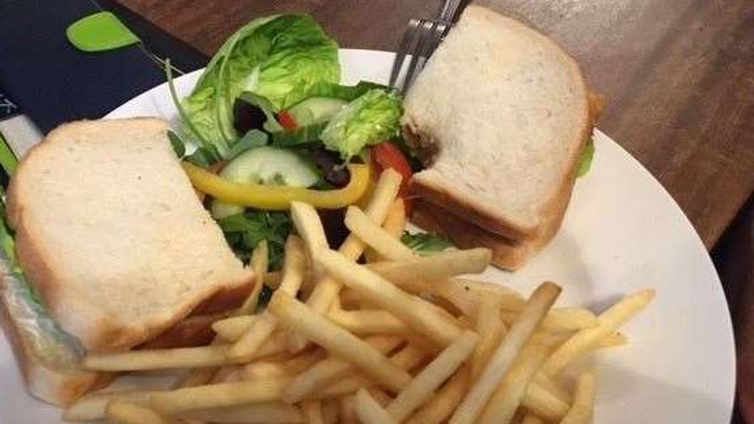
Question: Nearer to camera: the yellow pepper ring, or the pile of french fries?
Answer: The pile of french fries

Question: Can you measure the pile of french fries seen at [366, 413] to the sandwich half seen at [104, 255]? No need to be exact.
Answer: 13 centimeters

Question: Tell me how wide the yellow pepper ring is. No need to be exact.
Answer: 1 centimeter

